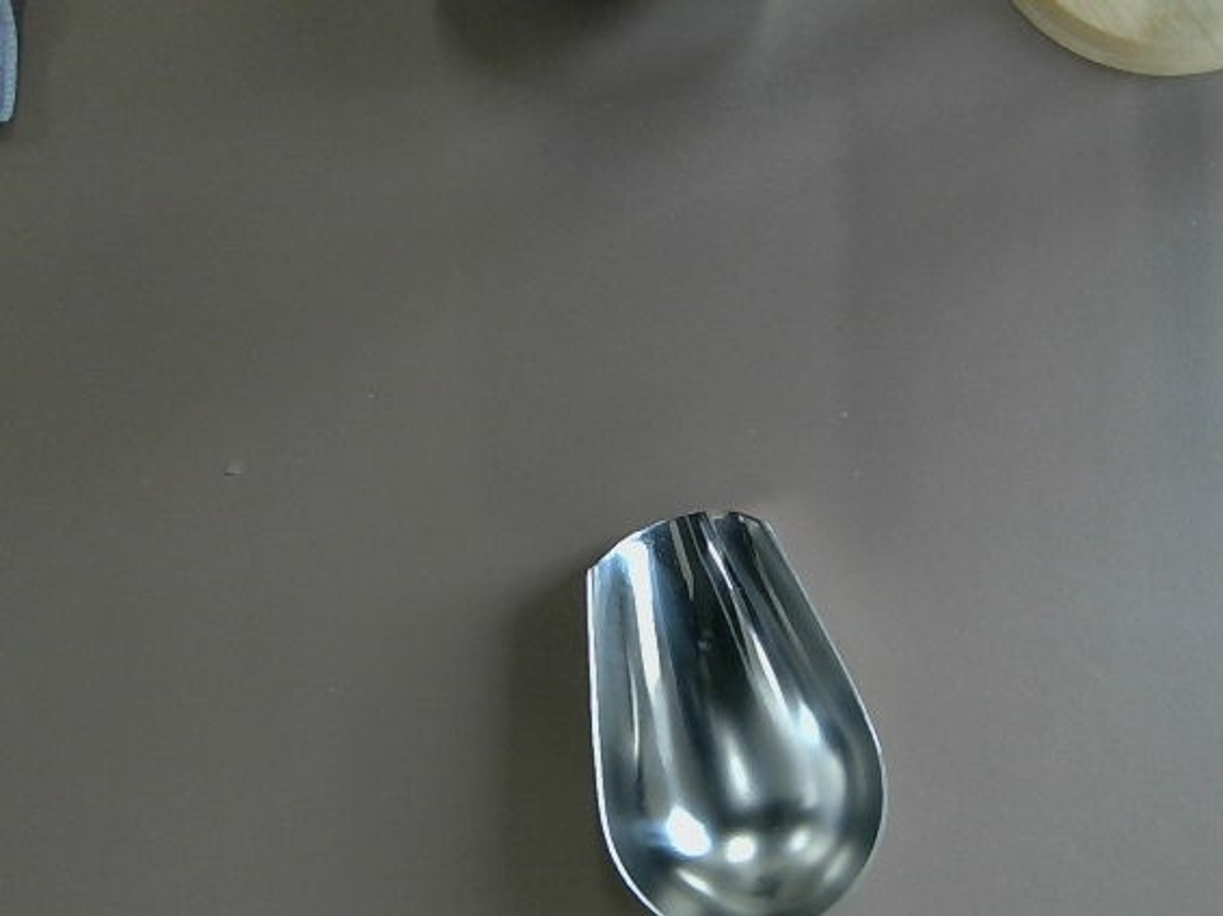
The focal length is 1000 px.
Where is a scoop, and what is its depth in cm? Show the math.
Position in the image: (746, 761)
Opposite edges: (598, 784), (882, 767)
Size in pixels = sqrt((882 - 598)^2 + (784 - 767)^2) = 285 px
True size ≈ 10.1 cm
Depth = focal length * true size / size in pixels = 1000 * 10.1 / 285 = 35.4 cm
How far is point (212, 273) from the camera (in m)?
0.394
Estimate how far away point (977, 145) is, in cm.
38.8
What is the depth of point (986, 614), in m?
0.373
